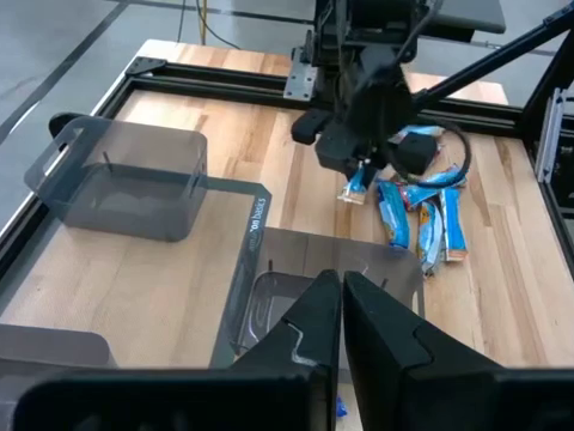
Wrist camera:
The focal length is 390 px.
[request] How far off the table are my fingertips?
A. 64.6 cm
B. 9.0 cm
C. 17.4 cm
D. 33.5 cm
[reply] D
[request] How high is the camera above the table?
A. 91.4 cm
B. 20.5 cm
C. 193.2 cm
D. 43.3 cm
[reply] D
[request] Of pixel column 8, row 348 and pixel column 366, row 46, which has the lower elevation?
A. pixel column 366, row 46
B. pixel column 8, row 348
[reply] B
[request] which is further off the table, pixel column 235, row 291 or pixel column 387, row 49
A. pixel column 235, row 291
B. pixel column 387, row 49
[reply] B
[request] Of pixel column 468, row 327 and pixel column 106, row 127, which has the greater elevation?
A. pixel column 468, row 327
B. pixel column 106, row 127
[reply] B
